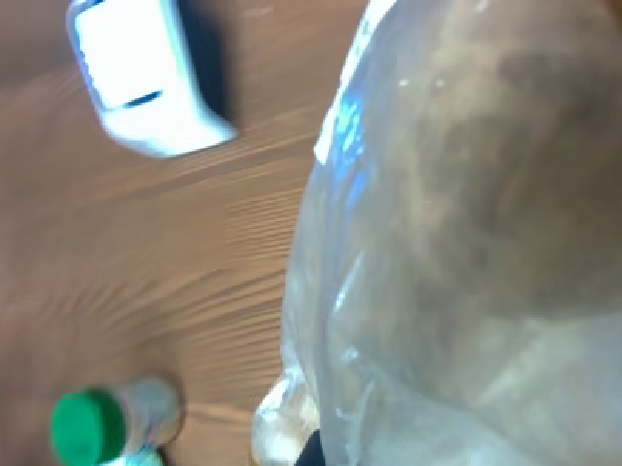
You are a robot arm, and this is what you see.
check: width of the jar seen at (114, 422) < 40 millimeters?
no

